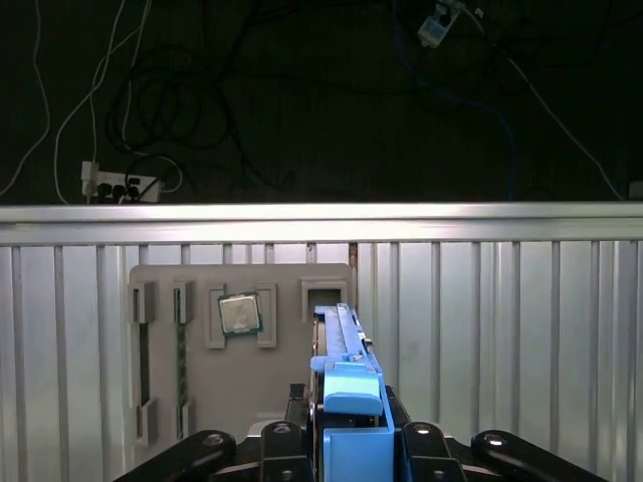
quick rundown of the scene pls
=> A blue and black gripper reaches over a ribbed metal table, where a grey plate holds a small square chip and a few slots. Beyond the table edge it's dark, with loose black and white cables and a power strip.
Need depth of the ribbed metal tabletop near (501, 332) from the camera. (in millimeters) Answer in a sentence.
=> Its depth is about 389 millimetres.
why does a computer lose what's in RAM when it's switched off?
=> Ordinary RAM is volatile, so it needs constant power to hold its data.
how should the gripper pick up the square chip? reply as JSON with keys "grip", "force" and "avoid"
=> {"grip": "by two opposite edges", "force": "light", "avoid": "touching the contacts on the underside"}
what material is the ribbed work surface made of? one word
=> Metal
